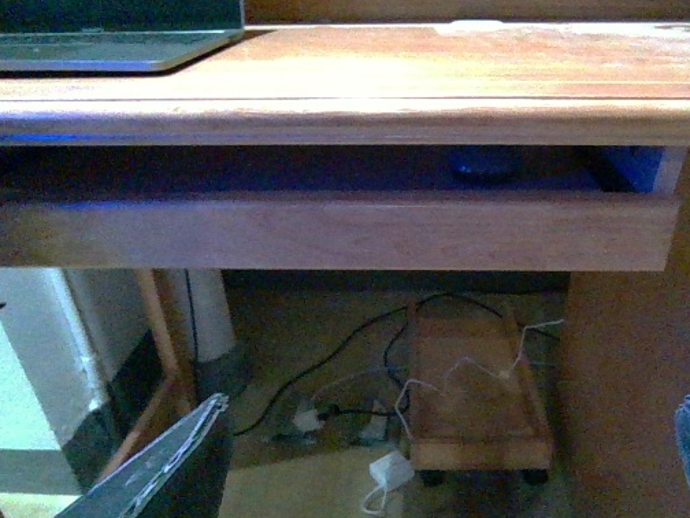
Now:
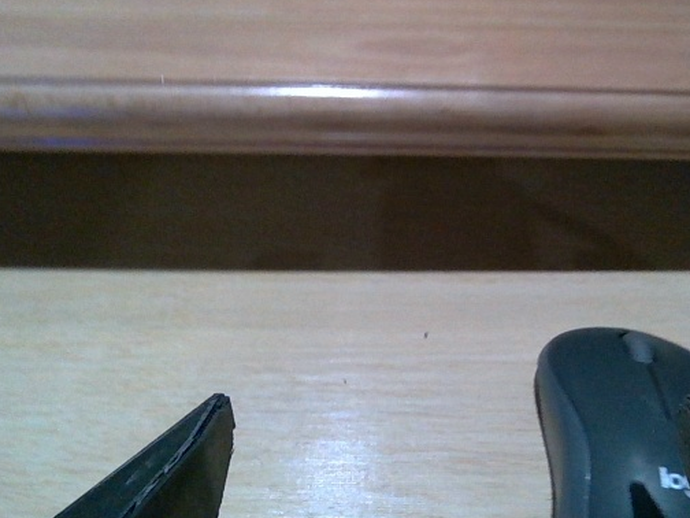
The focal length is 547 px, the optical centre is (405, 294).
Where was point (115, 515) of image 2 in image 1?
on the gripper
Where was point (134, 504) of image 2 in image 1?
on the gripper
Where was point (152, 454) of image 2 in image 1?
on the gripper
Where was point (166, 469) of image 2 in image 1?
on the gripper
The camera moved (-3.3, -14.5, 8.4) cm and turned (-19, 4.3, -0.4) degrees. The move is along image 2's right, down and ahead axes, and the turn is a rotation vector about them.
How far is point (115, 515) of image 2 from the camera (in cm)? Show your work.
Same point in image 1: it moves with the camera, so can't triangulate
Depth ≈ 6.9 cm
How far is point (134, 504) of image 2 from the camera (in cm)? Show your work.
Same point in image 1: it moves with the camera, so can't triangulate
Depth ≈ 7.1 cm
